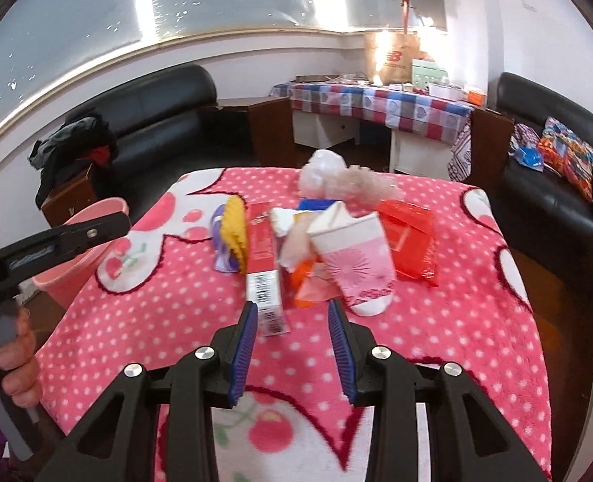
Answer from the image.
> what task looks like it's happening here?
Someone seems to be using a hand-held gripper to pick up or sort a pile of trash-like items.
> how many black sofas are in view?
two black sofas
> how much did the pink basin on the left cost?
Can't tell, the photo doesn't show what it cost.
> please estimate depth for the red carton at (263,263)
Report lengths in cm. Answer in JSON.
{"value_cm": 19.7}
